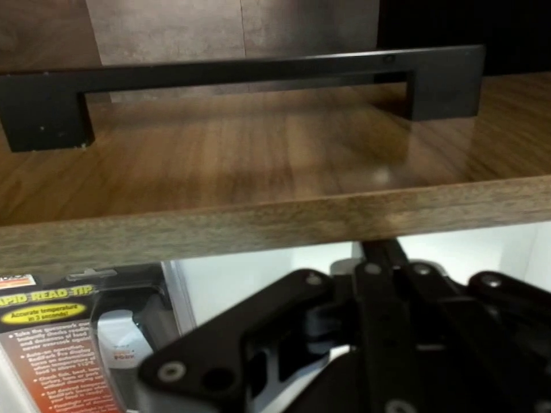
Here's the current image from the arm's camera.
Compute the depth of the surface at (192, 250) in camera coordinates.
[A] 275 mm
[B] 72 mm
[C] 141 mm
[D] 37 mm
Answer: [C]
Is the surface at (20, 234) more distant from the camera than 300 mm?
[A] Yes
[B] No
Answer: [B]
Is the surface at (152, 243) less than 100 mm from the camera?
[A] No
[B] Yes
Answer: [A]
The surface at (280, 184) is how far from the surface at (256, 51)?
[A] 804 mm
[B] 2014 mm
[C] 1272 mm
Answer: [A]
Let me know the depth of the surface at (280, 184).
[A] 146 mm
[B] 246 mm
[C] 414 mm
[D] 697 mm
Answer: [A]
